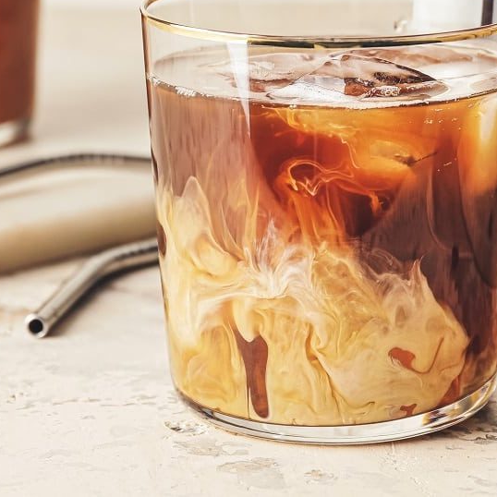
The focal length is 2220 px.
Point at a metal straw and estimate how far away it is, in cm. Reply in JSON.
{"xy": [8, 175], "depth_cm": 62.4}
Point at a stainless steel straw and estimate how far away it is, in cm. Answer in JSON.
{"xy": [94, 263], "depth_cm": 56.9}
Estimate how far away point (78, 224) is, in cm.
59.7
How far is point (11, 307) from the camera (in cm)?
55.8
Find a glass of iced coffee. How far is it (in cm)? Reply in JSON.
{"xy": [335, 199], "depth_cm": 46.3}
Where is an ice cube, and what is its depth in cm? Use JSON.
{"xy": [358, 80], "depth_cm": 46.5}
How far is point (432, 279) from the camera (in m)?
0.471
